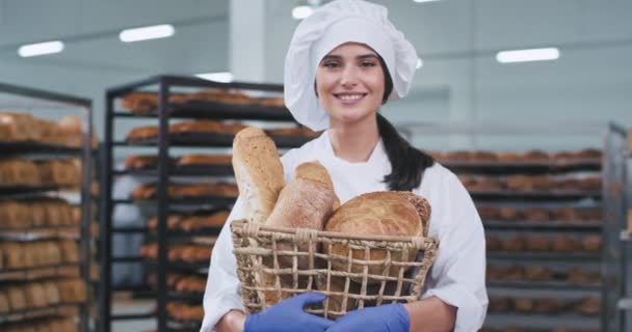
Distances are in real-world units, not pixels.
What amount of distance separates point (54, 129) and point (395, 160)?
12.8ft

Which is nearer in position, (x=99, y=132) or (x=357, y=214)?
(x=357, y=214)

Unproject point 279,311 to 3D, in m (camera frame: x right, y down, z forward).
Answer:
(-0.05, 0.22, 1.29)

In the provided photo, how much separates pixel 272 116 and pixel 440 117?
328 cm

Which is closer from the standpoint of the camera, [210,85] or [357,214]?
[357,214]

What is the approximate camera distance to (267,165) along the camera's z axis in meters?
1.48

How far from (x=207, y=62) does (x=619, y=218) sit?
16.9 feet

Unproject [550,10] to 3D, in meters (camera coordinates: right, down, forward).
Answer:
(2.02, -1.34, 7.54)

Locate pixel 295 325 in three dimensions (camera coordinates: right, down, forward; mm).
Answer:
(-30, 234, 1282)

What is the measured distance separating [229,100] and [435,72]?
3.56 meters

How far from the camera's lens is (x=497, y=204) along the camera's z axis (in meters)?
6.09

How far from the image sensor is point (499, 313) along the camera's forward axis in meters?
5.98

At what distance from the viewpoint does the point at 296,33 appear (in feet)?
5.24

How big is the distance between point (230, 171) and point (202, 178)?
3145mm

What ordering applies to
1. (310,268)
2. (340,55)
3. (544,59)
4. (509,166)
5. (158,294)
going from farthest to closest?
(544,59), (509,166), (158,294), (340,55), (310,268)

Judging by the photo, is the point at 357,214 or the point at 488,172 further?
the point at 488,172

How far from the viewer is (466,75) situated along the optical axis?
7961 millimetres

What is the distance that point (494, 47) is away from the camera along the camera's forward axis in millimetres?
7844

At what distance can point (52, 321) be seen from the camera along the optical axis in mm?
5066

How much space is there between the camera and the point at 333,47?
1520mm

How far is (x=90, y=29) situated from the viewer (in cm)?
938

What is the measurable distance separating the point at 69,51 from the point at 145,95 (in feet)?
15.7

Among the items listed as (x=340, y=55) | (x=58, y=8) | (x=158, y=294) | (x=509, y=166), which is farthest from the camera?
(x=58, y=8)
